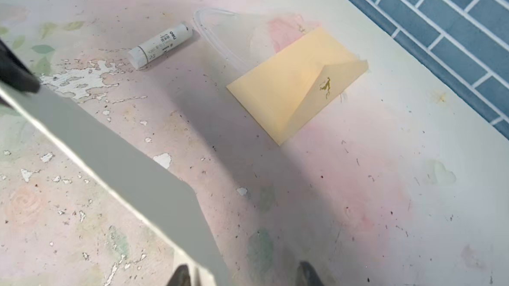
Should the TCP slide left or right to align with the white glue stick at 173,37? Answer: Left
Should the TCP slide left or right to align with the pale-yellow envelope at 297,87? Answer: Right
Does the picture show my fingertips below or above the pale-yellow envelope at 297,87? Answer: Below
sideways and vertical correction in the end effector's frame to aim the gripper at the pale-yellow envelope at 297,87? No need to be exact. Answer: 9 cm right and 8 cm down
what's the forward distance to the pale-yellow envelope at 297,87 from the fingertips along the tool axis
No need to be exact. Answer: 35 cm
